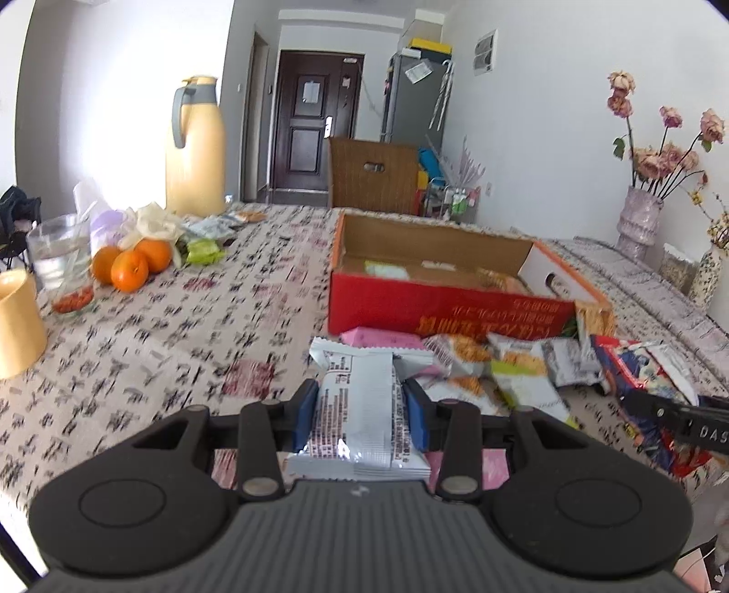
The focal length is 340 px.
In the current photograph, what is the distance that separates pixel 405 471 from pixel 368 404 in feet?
0.095

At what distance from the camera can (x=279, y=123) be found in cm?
429.8

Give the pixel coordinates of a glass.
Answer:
(59,251)

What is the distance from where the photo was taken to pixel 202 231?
47.4cm

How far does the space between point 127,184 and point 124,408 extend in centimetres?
317.6

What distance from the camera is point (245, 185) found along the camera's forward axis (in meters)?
3.663

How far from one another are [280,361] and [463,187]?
251.0cm

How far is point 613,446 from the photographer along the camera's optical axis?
0.737 feet

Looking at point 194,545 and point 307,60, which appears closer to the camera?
point 194,545

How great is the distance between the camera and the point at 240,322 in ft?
1.113

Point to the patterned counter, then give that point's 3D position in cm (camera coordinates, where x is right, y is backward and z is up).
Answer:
[182,327], at (-18.3, -31.5, -2.5)

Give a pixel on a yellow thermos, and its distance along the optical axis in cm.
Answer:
(196,150), 57.8 cm

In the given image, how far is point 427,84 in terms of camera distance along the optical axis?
106.00 inches

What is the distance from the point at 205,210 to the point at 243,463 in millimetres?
692

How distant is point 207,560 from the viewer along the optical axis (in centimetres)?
3.7

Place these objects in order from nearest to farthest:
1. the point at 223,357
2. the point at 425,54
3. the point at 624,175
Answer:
the point at 223,357 < the point at 624,175 < the point at 425,54

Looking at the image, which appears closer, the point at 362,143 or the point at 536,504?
the point at 536,504

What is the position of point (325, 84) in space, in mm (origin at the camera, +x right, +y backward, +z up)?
(-517, -4092, 3105)

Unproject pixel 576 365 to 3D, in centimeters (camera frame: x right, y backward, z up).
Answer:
(22.4, -30.1, -6.5)

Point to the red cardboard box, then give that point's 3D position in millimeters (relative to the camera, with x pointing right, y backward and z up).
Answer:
(438, 309), at (73, -321, -6)

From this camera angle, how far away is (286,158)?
4.522 metres
